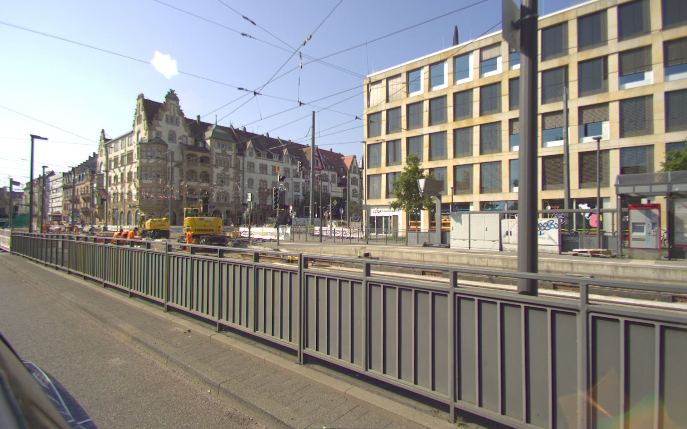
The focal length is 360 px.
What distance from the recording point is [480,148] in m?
35.2

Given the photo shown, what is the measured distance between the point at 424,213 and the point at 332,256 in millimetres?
23382

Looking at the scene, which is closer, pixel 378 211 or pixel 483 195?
pixel 483 195

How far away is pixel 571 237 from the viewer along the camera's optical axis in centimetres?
1474

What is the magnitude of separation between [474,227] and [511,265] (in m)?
5.35

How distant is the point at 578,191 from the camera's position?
29.4m

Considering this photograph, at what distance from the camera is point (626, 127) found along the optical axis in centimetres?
2772

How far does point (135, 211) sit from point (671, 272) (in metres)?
73.0

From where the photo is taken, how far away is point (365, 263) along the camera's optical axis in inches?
586

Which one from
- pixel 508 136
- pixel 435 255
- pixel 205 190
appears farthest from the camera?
pixel 205 190

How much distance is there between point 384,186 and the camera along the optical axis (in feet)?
139

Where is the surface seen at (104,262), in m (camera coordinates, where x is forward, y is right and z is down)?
(6.93, -4.54, 0.93)

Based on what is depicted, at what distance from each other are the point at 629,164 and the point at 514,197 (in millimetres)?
8483

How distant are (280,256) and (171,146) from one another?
57002mm

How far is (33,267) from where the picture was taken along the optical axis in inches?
430

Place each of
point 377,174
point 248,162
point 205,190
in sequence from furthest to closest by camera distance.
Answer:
point 248,162
point 205,190
point 377,174

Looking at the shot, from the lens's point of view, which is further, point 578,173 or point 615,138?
point 578,173

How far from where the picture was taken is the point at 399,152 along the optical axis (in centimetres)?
4129

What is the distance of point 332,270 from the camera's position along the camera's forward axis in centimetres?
1335

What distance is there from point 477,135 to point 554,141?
674 cm

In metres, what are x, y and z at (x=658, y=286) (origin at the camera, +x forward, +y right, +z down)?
(8.88, 7.97, 1.77)

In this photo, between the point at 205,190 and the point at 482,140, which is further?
the point at 205,190

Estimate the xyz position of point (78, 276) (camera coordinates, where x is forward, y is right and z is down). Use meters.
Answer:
(8.46, -6.15, 1.45)
